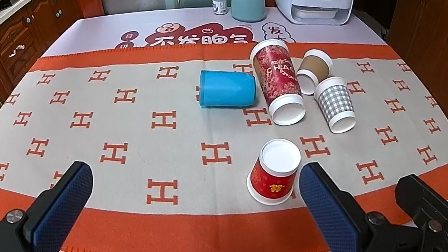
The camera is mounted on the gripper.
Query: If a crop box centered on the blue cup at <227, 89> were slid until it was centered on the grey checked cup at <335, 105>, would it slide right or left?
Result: Right
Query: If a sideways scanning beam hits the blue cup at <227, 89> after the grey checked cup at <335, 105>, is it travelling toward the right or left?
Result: Left
